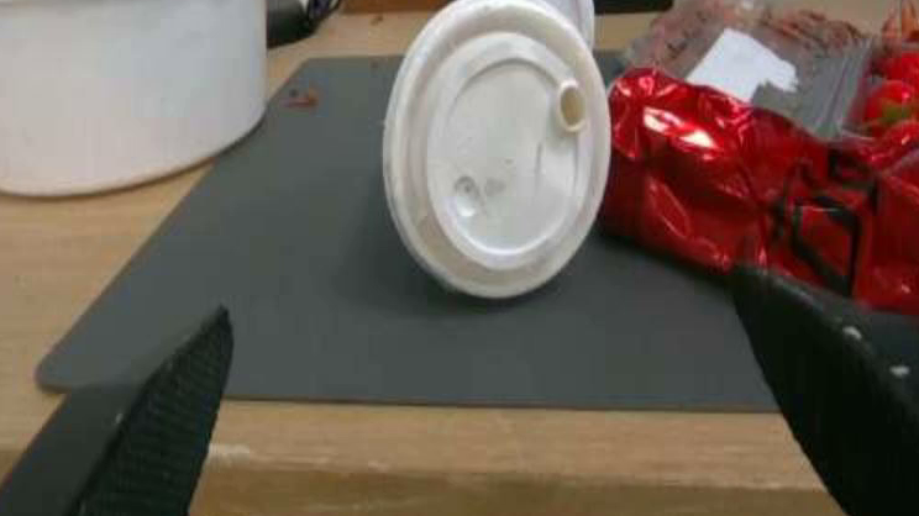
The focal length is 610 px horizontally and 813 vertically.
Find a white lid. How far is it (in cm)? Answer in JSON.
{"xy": [495, 138], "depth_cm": 21.9}
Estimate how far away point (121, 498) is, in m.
0.080
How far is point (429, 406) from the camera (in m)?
0.203
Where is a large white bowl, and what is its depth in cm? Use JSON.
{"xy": [92, 68], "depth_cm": 31.9}
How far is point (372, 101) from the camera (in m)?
0.464
